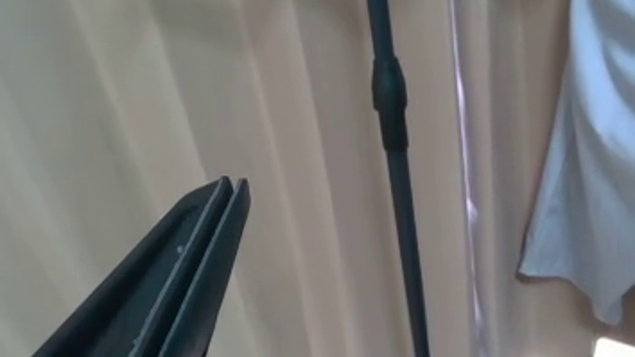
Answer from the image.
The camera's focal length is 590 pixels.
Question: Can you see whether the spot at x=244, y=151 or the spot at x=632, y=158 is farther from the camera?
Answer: the spot at x=244, y=151

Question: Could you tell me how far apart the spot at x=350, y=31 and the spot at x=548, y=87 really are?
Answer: approximately 276mm

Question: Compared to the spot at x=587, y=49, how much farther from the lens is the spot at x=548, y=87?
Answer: approximately 109mm

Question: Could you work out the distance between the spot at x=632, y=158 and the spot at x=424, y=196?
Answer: approximately 302mm

